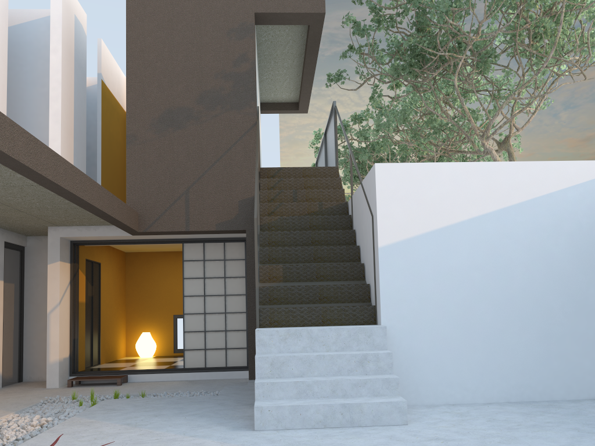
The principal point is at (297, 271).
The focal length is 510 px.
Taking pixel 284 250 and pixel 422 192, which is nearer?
pixel 422 192

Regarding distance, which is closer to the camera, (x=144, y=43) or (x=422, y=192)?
(x=422, y=192)

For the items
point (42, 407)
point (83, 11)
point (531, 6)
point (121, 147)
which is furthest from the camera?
point (121, 147)

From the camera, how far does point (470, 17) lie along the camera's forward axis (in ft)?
60.7

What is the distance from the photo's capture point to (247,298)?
22.2ft

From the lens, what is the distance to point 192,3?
705 centimetres

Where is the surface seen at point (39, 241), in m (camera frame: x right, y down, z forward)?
(-3.93, -0.45, 7.82)

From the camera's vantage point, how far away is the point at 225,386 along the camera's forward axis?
6.17 meters

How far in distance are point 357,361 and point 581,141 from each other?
631 inches

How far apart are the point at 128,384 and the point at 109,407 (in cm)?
220

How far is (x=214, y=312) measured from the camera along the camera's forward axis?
7.52 m

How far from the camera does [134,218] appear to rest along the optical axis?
6.60 meters

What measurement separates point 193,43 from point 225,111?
105 cm

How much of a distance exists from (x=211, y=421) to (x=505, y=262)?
3.02 m

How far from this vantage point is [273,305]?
5.07 metres

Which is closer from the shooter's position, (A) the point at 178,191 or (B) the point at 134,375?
(A) the point at 178,191

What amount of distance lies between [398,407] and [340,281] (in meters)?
1.78

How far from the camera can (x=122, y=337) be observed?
32.2ft

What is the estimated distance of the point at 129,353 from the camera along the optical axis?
32.9ft

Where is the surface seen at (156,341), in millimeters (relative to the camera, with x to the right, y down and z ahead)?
(-2769, 1382, 10083)

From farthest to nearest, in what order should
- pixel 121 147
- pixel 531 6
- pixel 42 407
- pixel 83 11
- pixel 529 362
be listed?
pixel 121 147, pixel 83 11, pixel 531 6, pixel 42 407, pixel 529 362

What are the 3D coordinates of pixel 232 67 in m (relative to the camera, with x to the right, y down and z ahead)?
(-0.89, -2.79, 7.01)

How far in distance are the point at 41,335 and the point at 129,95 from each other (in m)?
3.78
